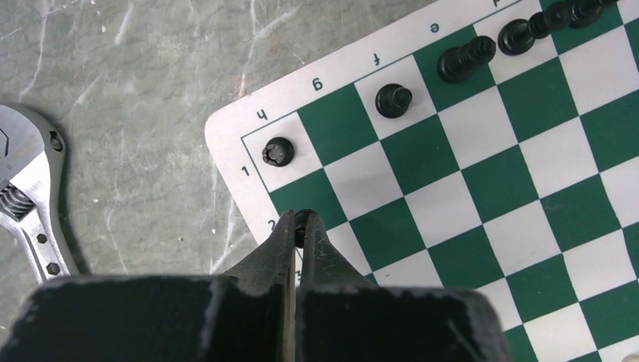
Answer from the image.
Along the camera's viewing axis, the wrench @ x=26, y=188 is 19.4 cm out.
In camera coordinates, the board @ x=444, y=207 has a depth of 19.8 cm.
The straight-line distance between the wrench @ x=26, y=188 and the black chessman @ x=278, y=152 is 15.7 cm.
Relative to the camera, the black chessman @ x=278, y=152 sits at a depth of 17.2 cm.
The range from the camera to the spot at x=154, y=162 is 20.2 cm.
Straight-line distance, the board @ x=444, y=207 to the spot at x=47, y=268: 25.4 cm.
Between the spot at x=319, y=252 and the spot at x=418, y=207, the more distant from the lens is the spot at x=418, y=207.
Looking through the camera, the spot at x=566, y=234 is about 19.8 cm away.
